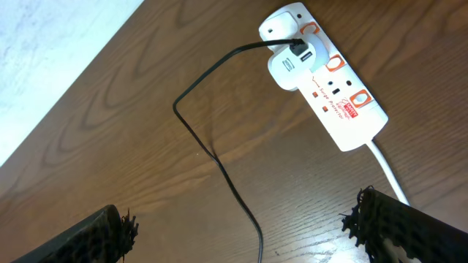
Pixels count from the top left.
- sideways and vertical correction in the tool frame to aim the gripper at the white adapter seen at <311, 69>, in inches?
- Right: 3.6 in and up: 0.8 in
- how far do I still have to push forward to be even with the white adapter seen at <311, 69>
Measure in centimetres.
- About 21.1 cm
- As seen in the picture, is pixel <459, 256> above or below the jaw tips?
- Below
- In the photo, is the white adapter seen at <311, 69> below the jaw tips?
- No
